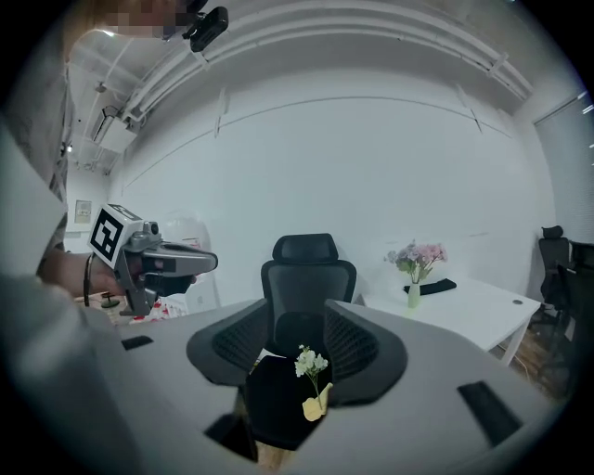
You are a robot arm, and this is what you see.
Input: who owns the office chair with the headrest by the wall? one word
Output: Unknown
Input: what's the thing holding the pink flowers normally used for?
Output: It's a vase, normally used to hold and display flowers.
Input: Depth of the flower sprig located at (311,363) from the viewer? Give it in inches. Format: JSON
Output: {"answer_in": 21.6}
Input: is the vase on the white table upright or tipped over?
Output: The vase is standing upright.
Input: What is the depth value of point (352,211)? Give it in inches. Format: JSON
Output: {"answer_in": 31.0}
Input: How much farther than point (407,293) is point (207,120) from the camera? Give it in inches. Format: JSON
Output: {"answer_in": 13.5}
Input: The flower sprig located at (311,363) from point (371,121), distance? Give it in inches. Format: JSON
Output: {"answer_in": 58.4}
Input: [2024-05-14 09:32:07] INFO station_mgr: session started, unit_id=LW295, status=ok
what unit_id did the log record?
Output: unit_id is LW295
